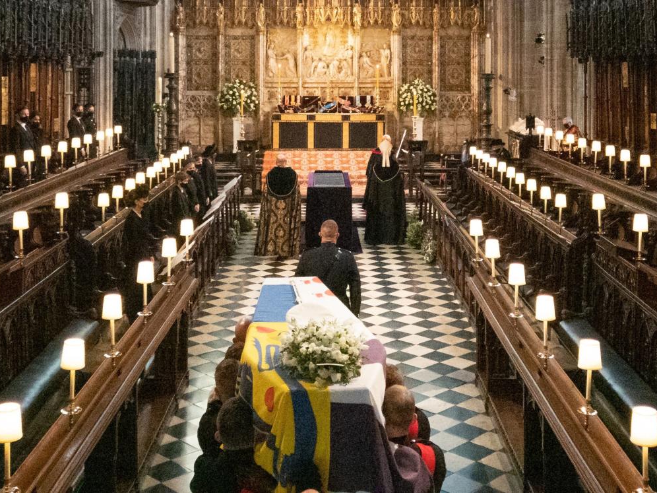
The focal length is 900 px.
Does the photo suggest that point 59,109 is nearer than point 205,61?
Yes

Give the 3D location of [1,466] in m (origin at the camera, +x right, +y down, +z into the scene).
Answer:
(-2.08, 1.40, 5.71)

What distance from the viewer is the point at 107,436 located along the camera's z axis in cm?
607

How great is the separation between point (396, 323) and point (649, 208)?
364 cm

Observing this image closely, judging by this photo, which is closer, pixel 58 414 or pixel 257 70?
pixel 58 414

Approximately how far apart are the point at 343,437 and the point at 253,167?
18151mm

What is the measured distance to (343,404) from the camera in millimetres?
4515

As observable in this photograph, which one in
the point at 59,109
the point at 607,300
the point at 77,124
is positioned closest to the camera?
the point at 607,300

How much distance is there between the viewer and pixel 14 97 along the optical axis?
17.7 metres

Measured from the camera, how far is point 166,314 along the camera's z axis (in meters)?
7.61

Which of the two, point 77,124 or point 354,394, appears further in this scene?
point 77,124

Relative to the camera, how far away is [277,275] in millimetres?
13683

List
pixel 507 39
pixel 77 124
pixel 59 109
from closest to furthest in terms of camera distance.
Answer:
pixel 77 124, pixel 59 109, pixel 507 39

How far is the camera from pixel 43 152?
1392cm

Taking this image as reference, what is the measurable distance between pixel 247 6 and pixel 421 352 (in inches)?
751

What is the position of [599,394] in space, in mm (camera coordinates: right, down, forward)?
(2135, 1165, 7078)

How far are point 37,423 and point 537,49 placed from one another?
63.9 feet

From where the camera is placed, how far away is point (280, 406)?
4.52 metres

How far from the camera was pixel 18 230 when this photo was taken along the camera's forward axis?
8652mm

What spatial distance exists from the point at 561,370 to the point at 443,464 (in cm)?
131

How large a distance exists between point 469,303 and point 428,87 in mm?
16309

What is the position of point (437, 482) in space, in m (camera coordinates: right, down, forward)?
(0.60, 1.31, 4.97)

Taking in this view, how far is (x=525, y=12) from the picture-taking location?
77.6 ft
